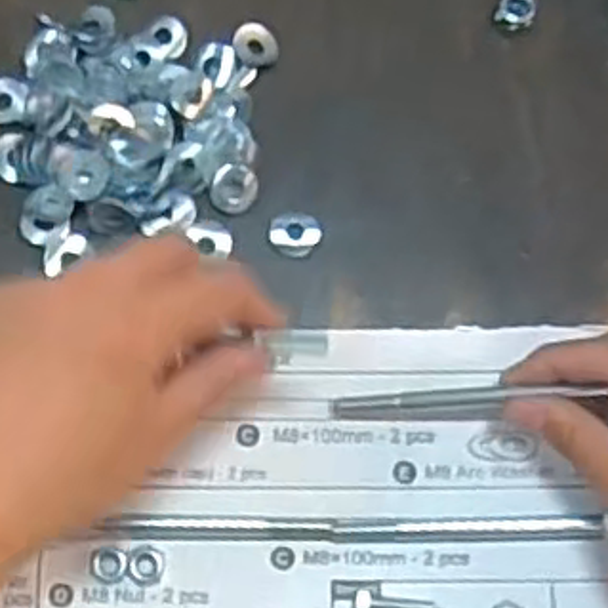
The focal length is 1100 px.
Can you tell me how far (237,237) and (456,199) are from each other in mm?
93

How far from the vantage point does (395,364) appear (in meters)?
0.43

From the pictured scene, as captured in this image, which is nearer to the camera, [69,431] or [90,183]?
[69,431]

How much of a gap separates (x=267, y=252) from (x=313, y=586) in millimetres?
135

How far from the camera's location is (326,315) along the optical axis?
0.45 metres

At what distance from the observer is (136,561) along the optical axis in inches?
15.93

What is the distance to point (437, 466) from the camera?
0.42 meters

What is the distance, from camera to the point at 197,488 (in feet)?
1.36

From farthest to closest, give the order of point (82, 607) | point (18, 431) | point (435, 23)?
point (435, 23), point (82, 607), point (18, 431)

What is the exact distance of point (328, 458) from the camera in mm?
423

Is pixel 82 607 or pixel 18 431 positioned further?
pixel 82 607

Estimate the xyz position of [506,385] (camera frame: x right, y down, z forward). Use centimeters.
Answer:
(7.5, 3.1, 41.6)

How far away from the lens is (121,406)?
32.6 cm

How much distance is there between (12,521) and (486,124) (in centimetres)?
27.1

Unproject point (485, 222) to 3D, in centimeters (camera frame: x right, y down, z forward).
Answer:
(7.4, -3.3, 46.6)

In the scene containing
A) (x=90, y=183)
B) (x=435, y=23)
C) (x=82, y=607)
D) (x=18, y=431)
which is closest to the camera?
(x=18, y=431)

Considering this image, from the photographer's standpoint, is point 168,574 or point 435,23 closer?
point 168,574

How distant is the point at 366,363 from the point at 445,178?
0.09 metres

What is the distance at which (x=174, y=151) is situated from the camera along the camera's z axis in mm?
449

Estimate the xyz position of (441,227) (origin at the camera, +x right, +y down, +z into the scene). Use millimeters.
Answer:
(56, -31, 463)

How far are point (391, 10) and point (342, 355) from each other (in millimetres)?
160

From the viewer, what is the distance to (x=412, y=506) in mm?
420

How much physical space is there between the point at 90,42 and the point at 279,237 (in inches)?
4.52
